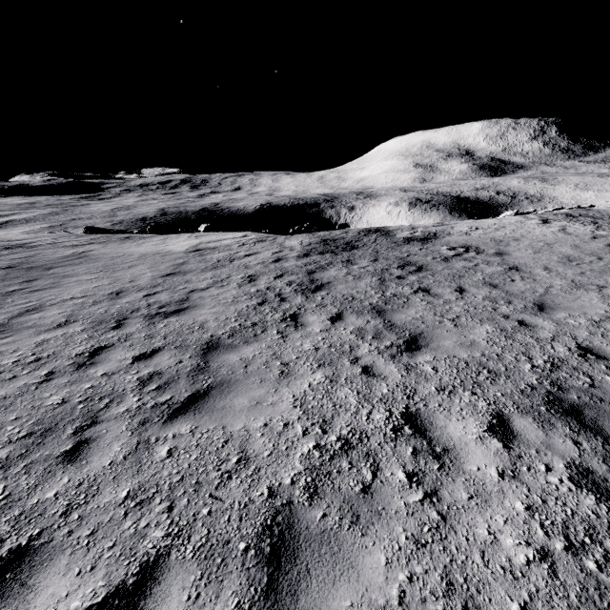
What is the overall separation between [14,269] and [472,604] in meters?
17.4

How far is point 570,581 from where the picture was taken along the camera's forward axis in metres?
2.28

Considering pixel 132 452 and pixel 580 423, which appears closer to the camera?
pixel 132 452

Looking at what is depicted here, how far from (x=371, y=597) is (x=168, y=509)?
1.91 meters

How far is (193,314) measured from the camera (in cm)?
785

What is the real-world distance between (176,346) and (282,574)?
464 cm

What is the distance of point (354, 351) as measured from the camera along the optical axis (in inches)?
232

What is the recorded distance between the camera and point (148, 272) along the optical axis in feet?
39.1

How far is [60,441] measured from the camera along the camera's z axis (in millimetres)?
3729

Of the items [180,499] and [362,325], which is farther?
[362,325]

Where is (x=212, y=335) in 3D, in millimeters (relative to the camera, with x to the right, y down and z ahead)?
(-2014, 671, 6609)

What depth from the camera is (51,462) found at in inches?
135

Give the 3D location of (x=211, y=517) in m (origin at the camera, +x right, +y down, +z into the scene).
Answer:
(-0.87, 1.96, 2.82)

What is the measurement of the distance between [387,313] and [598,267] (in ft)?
27.9

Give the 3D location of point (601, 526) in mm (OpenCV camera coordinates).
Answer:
(2569, 1917, 2639)

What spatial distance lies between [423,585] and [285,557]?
3.51 ft

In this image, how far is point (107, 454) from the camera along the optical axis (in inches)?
139

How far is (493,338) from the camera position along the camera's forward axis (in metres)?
6.16

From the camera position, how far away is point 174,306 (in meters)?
8.39

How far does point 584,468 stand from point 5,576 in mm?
5365

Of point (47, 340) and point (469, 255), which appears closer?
point (47, 340)

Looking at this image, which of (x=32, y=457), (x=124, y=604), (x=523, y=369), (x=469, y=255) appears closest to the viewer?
(x=124, y=604)

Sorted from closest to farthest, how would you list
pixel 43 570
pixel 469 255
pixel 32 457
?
pixel 43 570
pixel 32 457
pixel 469 255
